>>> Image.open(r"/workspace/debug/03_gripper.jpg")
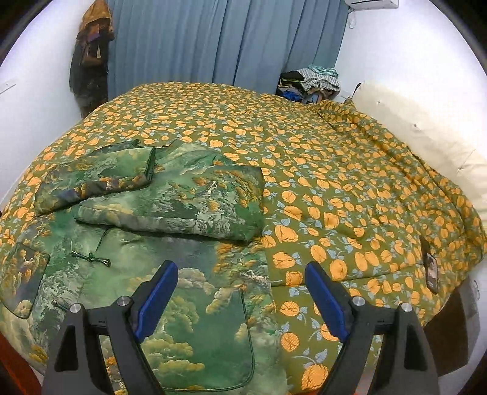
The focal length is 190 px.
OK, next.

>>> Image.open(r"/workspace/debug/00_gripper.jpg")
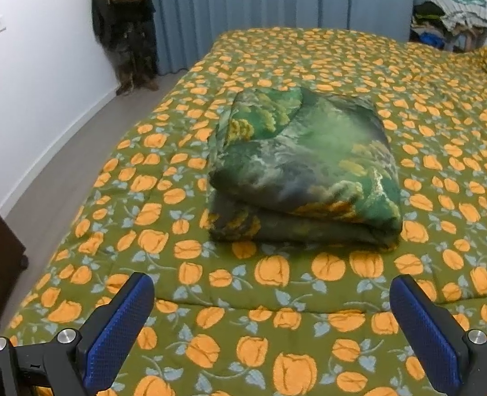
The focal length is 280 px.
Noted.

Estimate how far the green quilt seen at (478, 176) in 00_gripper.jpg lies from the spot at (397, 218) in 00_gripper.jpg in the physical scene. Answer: Somewhere around 35.0 cm.
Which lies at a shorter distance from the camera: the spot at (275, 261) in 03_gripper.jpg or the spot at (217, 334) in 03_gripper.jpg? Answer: The spot at (217, 334) in 03_gripper.jpg.
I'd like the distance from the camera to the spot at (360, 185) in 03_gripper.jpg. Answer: The camera is 58.9 cm from the spot at (360, 185) in 03_gripper.jpg.
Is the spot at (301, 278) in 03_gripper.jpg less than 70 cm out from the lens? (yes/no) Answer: yes
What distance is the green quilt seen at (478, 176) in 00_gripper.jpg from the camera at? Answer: About 44.2 cm.
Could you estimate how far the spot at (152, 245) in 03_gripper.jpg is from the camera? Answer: It's about 26.2 cm away.
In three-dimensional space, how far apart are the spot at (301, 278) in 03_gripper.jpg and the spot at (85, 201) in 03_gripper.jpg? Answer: Just about 42.8 cm.
